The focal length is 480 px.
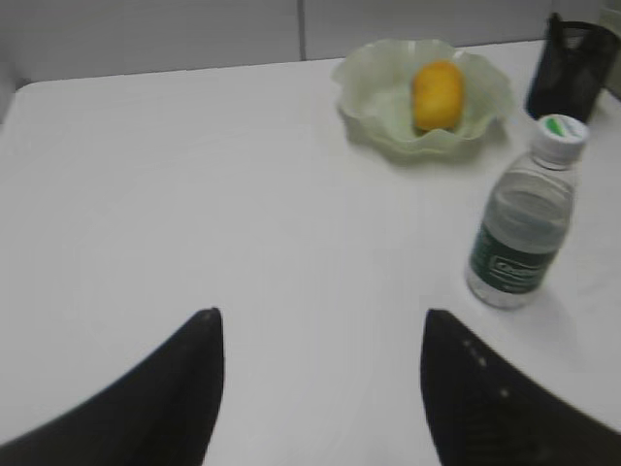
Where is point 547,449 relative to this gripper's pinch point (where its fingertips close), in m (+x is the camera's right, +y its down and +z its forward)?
(0.029, -0.004, -0.056)

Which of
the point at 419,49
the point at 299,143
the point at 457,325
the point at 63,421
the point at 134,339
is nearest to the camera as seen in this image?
the point at 63,421

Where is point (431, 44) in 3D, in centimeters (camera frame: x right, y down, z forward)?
(16.0, -22.8, 63.8)

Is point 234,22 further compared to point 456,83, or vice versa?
point 234,22

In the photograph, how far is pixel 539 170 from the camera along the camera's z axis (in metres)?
0.327

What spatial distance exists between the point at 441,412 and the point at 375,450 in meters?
0.259

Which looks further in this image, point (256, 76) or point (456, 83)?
point (256, 76)

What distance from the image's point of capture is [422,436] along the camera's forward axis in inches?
13.35

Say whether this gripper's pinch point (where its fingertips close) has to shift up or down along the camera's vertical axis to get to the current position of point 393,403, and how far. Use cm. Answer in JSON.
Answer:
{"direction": "down", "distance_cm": 10.3}

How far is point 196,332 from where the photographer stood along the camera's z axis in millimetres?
102

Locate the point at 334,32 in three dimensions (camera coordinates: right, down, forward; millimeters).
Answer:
(34, -261, 683)

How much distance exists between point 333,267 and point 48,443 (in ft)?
1.244

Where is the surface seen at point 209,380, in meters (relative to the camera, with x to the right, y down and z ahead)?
(-0.022, 0.036, 0.105)

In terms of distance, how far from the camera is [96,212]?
48.8 cm

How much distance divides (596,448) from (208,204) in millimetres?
457

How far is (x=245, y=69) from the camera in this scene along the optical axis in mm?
684

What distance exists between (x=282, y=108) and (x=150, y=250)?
265 millimetres

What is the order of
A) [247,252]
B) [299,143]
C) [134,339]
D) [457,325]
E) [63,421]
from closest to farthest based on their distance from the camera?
[63,421], [457,325], [134,339], [247,252], [299,143]

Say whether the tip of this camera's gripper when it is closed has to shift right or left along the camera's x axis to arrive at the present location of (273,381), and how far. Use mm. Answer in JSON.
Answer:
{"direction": "left", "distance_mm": 31}

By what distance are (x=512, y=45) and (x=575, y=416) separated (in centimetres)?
77.5

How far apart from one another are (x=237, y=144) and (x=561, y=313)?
1.239 feet

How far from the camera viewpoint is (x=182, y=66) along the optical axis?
2.217ft

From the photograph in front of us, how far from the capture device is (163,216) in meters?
0.483

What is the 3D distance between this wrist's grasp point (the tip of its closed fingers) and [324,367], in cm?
26.7

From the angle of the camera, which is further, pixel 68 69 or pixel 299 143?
pixel 68 69

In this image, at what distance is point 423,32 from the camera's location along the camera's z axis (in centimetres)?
71.1

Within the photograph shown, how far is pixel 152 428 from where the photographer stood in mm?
74
